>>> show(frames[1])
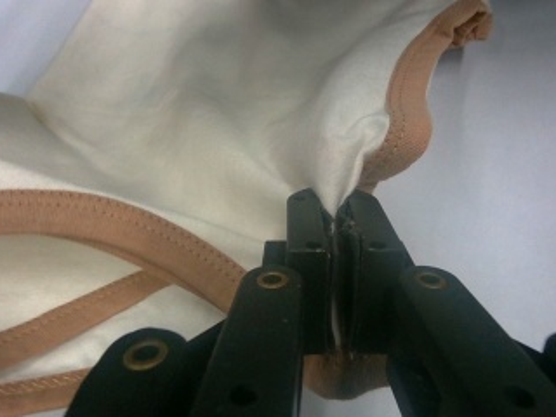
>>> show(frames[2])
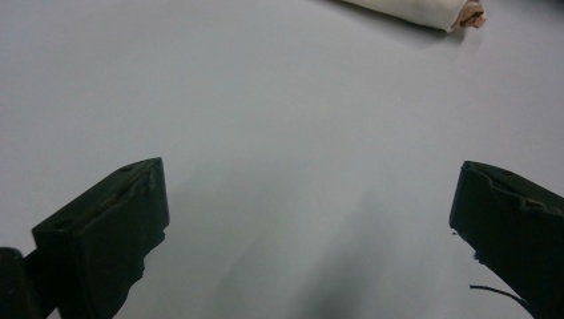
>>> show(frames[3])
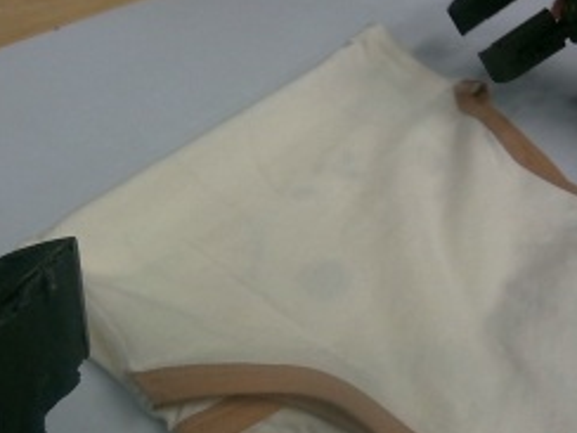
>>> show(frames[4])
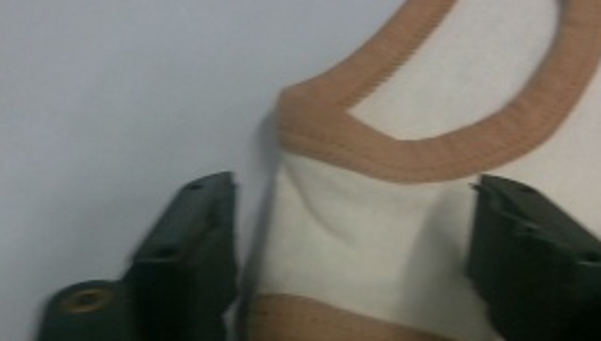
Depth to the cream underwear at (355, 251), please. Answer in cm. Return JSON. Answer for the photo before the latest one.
{"value_cm": 23}
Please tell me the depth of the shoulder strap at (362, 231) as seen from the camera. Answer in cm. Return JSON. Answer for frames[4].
{"value_cm": 11}
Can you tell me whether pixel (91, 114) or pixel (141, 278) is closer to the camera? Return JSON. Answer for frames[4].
{"value": "pixel (141, 278)"}
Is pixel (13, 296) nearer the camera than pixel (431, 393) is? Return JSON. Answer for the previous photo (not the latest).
{"value": true}
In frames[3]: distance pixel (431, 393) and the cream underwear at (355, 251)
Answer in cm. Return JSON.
{"value_cm": 7}
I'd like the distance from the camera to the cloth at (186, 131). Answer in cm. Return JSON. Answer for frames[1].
{"value_cm": 19}
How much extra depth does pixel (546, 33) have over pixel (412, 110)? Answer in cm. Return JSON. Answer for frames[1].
{"value_cm": 5}
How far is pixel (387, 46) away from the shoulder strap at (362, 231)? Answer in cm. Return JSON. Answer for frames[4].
{"value_cm": 5}
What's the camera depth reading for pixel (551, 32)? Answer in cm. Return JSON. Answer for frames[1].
{"value_cm": 16}
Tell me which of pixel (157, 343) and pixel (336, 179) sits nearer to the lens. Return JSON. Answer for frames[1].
{"value": "pixel (157, 343)"}
